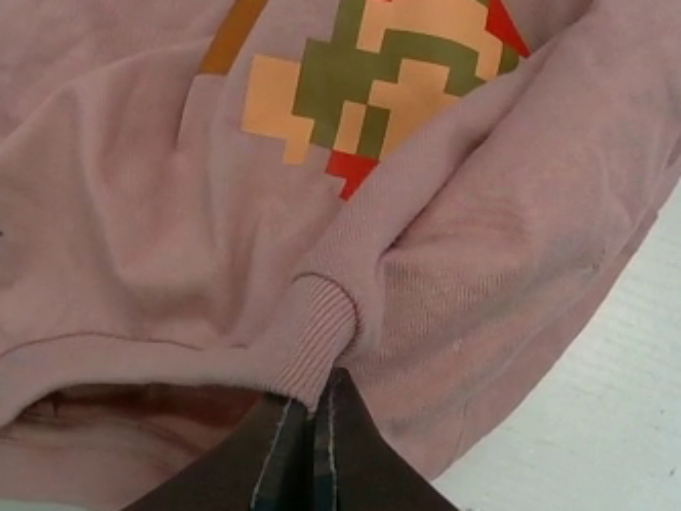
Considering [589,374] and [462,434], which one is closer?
[462,434]

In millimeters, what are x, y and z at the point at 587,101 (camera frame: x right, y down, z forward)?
(62, -38, 203)

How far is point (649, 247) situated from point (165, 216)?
16.4cm

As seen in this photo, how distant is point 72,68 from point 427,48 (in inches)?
4.55

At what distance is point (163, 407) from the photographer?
0.24m

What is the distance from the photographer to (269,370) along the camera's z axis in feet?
0.46

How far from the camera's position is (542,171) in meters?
0.19

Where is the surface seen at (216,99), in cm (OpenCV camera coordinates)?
(-3.8, -4.7, 24.7)

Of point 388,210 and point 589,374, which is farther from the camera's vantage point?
point 589,374

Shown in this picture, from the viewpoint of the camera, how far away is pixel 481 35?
237 mm

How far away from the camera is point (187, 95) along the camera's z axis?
0.848 feet

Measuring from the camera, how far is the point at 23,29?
0.27 metres

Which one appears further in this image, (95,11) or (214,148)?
(95,11)

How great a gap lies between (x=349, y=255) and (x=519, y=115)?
0.07m

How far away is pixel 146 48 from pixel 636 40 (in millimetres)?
151

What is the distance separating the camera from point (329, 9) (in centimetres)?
23.7

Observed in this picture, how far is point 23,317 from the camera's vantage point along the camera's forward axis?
25.1 centimetres

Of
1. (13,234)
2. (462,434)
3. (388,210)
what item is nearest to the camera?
(388,210)

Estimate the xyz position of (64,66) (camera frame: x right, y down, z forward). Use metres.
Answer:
(-0.089, -0.061, 0.264)

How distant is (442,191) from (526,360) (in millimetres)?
73

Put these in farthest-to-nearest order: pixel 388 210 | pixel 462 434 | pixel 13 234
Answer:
pixel 13 234 > pixel 462 434 > pixel 388 210

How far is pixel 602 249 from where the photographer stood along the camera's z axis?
0.652 ft

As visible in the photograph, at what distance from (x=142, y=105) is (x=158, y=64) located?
1.5 cm
